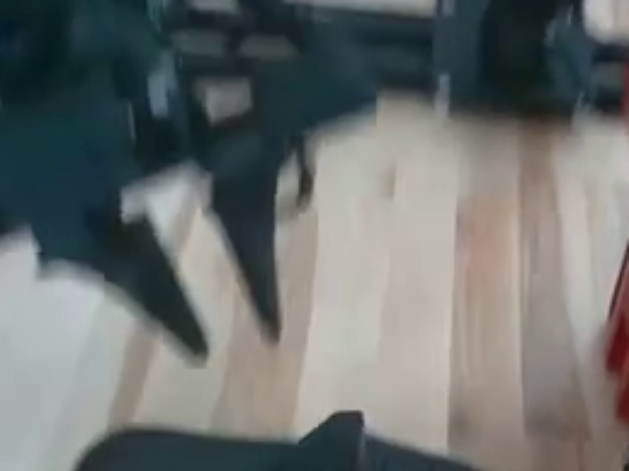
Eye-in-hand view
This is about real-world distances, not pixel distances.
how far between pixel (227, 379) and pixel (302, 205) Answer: The distance is about 0.138 meters.
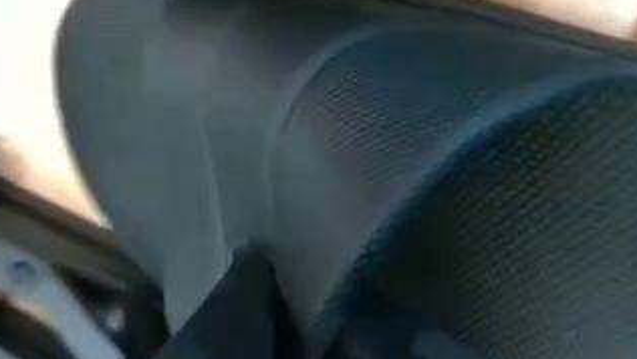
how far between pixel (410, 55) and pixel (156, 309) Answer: The distance is about 0.117 meters.
